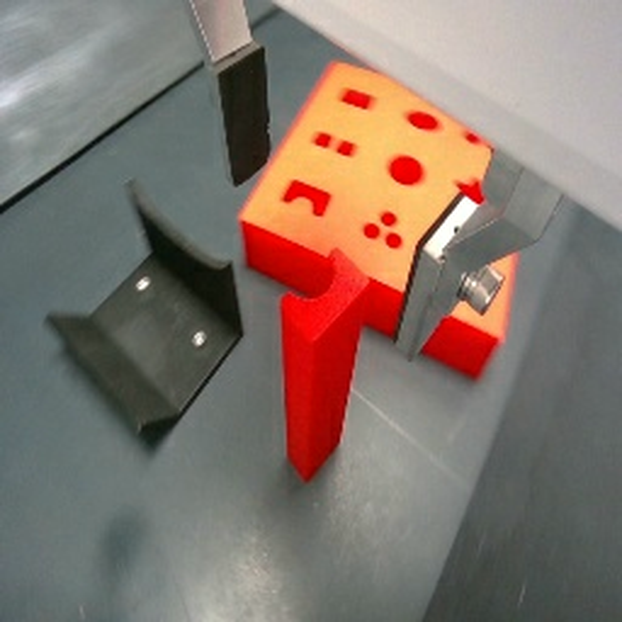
[request] Taking the point at column 526, row 280 as the closer one, how much farther is the point at column 200, row 59 (mm)?
[reply] 163 millimeters.
[request] Depth to the point at column 161, row 125, please. Give it in mm.
[reply] 480 millimeters.
[request] Please tell me the depth of the point at column 581, row 287 as seen from the camera. Give it in mm.
[reply] 332 millimeters.
[request] Can you measure the point at column 581, row 287 to the point at column 526, row 280 (mm)?
[reply] 49 millimeters.
[request] What is the distance between the camera and the point at column 358, row 560 (mm)?
[reply] 261 millimeters.
[request] what is distance of the point at column 392, row 484 to the camera
Give it in mm.
[reply] 284 millimeters.
